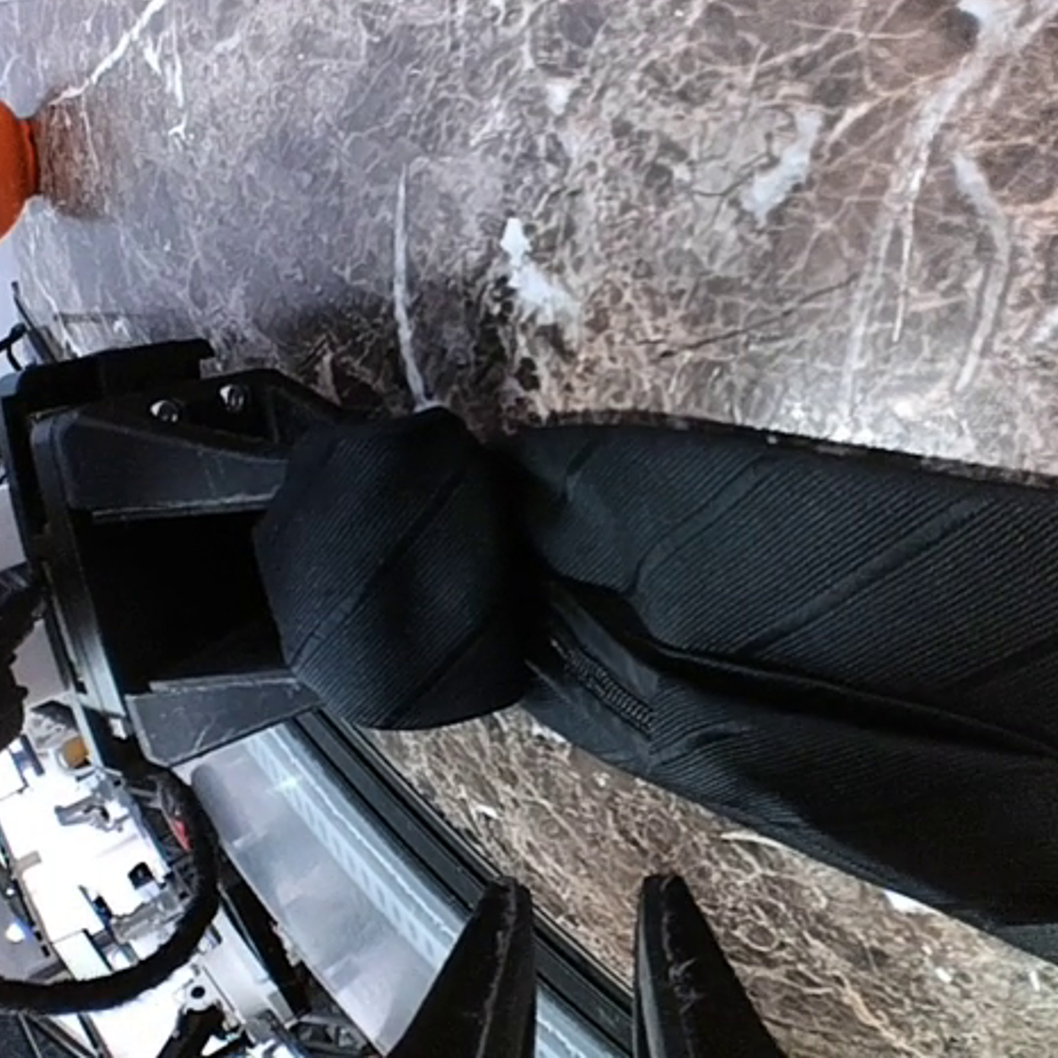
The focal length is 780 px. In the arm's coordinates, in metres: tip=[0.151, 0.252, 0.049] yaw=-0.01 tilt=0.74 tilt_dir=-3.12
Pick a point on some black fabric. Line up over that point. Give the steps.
Black fabric: at (1029, 706)
Where the gripper would land: (716, 789)
Gap right in the image: about 0.039 m
Gap up in the image: about 0.031 m
Image right, in the arm's axes = (cos(yaw), sin(yaw)) = (cos(-0.01), sin(-0.01)) = (1.000, -0.010)
Image up, in the arm's axes = (-sin(yaw), cos(yaw)) = (0.010, 1.000)
Move = gap right * image right + gap up * image up = 0.039 * (1.000, -0.010) + 0.031 * (0.010, 1.000) = (0.039, 0.031) m
Target = tip + move = (0.151, 0.252) + (0.039, 0.031) = (0.190, 0.283) m
Length of the move = sqrt(0.039^2 + 0.031^2) = 0.050 m
Lined up before the move (within 0.02 m)? 0.050 >= 0.02, so no
